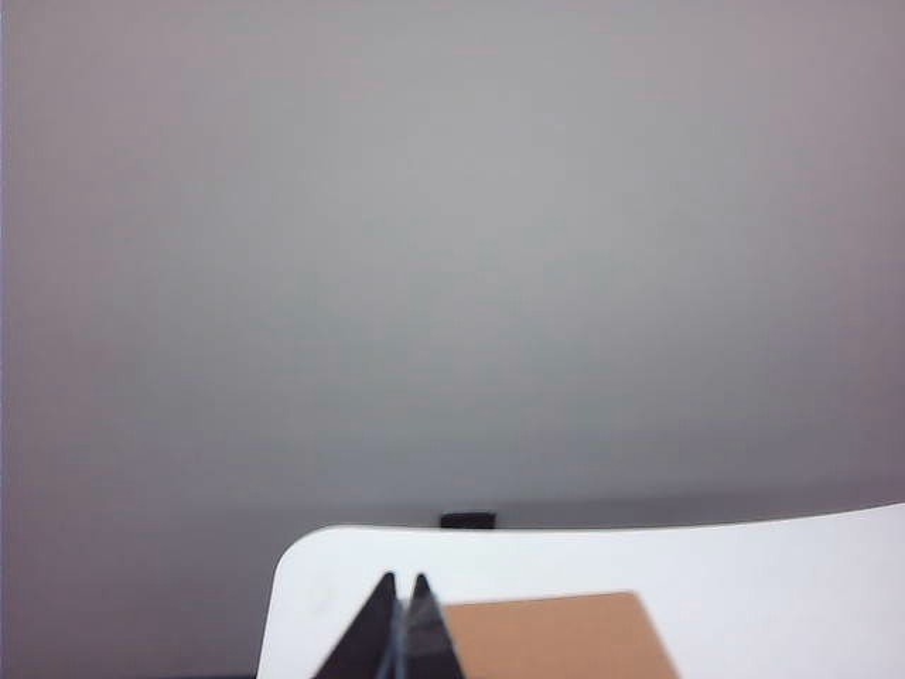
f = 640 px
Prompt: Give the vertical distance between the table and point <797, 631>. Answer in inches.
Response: 0.0

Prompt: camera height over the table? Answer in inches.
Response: 15.9

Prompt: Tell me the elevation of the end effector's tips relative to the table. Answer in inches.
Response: 12.9

